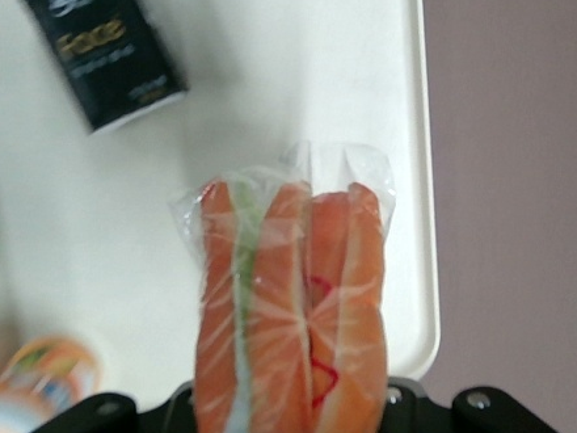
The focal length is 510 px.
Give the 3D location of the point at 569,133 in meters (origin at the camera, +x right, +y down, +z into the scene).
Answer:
(0.179, -0.053, 0.302)

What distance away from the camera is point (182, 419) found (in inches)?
4.19

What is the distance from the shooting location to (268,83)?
289 millimetres

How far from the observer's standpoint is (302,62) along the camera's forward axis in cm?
28.7

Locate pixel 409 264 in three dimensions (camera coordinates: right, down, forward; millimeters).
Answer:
(76, 30, 315)

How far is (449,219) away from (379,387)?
23.1 centimetres

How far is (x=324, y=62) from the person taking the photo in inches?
11.31

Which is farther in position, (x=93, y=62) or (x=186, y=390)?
(x=93, y=62)

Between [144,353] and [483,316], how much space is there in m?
0.214

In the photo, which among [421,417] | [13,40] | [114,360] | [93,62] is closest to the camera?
[421,417]

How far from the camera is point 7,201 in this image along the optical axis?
0.300 meters

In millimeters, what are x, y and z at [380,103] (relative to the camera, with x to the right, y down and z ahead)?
(55, -68, 293)

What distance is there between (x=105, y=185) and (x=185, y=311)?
8.7cm

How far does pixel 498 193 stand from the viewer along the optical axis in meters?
0.309

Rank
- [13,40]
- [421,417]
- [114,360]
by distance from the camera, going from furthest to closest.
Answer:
1. [114,360]
2. [13,40]
3. [421,417]

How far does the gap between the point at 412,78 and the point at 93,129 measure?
0.178 metres

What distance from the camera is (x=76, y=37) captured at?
0.830 ft

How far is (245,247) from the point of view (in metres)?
0.116

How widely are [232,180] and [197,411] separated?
0.197ft

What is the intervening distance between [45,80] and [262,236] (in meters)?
0.227

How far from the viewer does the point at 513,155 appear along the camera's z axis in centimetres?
30.4

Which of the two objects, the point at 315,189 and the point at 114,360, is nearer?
the point at 315,189

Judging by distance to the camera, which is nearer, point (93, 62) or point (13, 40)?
point (93, 62)
